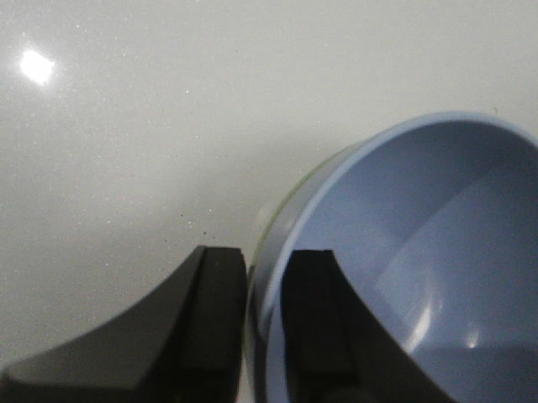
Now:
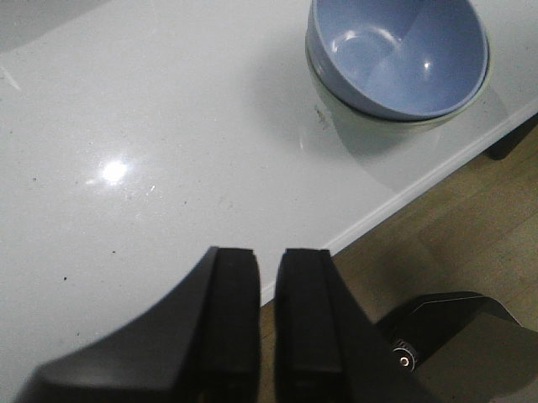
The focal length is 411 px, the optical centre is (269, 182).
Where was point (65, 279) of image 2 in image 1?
out of view
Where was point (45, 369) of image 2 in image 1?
on the gripper
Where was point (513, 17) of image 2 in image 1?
out of view
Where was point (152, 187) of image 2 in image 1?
out of view
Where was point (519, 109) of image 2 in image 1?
out of view
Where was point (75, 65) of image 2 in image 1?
out of view
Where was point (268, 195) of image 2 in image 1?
out of view
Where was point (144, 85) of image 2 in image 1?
out of view
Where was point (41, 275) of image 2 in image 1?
out of view
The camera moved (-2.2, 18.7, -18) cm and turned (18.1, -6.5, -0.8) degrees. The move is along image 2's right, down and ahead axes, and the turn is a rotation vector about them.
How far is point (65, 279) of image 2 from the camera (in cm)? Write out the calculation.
Same point in image 1: out of view, so can't triangulate
Estimated depth ≈ 30.0 cm
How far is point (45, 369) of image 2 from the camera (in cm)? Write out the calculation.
Same point in image 1: it moves with the camera, so can't triangulate
Estimated depth ≈ 6.3 cm
